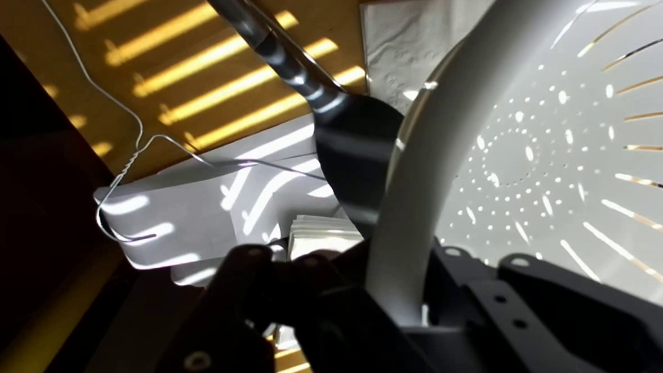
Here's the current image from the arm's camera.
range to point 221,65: 317 mm.
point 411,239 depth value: 111 mm.
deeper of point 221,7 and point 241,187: Point 241,187.
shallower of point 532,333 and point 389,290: Point 532,333.
